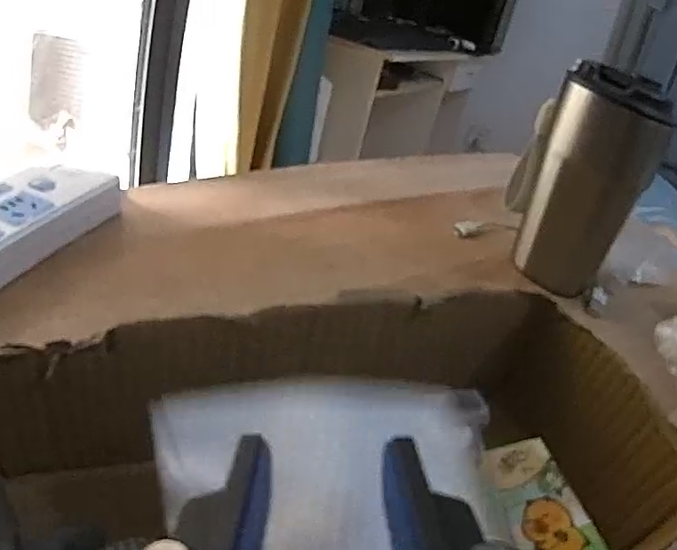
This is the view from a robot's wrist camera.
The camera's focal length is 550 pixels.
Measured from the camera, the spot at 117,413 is 17.7 centimeters away.
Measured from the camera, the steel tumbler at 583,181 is 34.1 centimeters away.
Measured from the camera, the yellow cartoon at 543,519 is 18.2 centimeters away.
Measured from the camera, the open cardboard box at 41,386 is 15.6 centimeters away.
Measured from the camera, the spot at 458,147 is 207.8 centimeters away.
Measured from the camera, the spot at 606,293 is 41.1 centimeters away.
